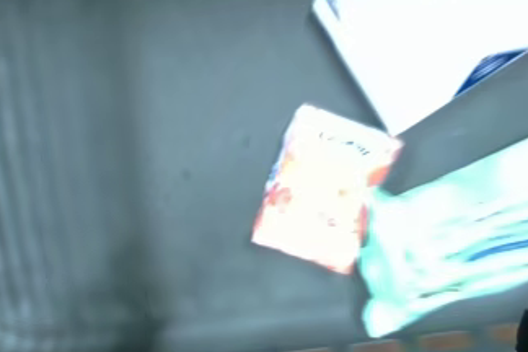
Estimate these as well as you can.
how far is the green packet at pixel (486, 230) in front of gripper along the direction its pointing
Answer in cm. approx. 13.9 cm
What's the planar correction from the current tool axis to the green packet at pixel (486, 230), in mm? right 114 mm, then down 77 mm
